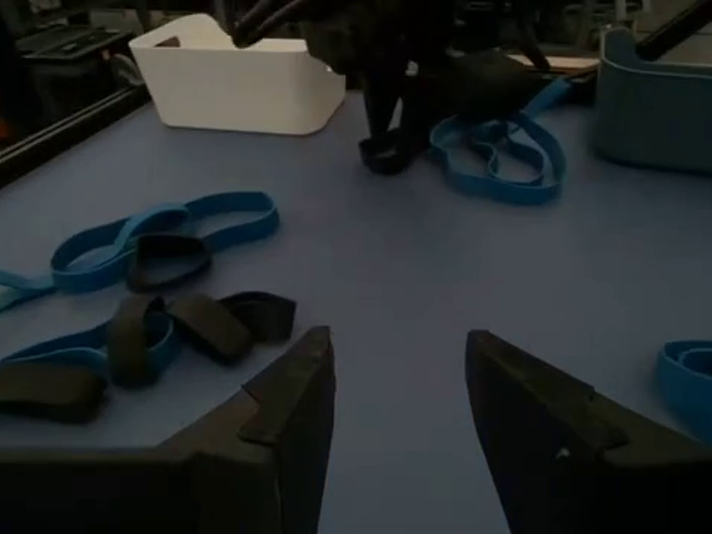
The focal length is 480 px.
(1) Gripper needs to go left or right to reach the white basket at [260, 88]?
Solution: Left, I think.
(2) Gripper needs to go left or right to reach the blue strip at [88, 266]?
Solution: Left, I think.
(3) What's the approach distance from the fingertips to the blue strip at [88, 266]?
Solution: Something like 19.5 cm.
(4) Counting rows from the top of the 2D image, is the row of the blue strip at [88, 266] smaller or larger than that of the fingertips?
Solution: The row number is smaller for the blue strip at [88, 266].
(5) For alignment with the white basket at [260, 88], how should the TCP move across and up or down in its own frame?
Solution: You'd move 10.4 cm to the left and 6.4 cm up.
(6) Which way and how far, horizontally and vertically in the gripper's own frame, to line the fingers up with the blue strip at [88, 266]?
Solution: To line the gripper up with the blue strip at [88, 266] in its own frame, it should move 18.8 cm to the left and 4.7 cm down.
